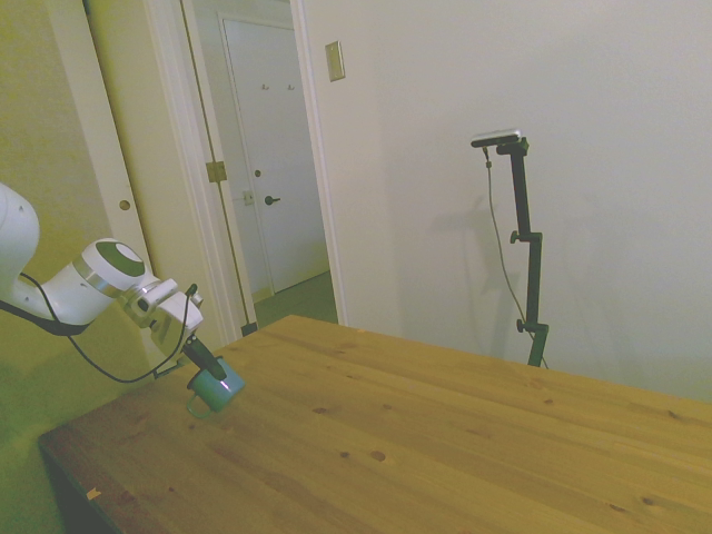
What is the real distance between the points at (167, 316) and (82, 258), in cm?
16.8
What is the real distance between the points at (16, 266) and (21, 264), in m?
0.007
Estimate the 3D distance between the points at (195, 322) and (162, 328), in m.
0.108
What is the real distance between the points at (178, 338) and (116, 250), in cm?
19.5
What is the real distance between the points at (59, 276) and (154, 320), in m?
0.172
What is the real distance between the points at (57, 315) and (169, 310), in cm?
16.8
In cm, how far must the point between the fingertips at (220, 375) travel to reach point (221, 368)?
1.4
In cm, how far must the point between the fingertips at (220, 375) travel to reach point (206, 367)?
3.2
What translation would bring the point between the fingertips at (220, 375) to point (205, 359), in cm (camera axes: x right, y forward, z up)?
-2.5, -1.5, 3.4
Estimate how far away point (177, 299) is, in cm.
78.9
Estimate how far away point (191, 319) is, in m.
0.780
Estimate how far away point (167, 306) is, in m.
0.775
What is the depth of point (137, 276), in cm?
78.4
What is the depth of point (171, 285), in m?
0.807
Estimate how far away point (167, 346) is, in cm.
88.1
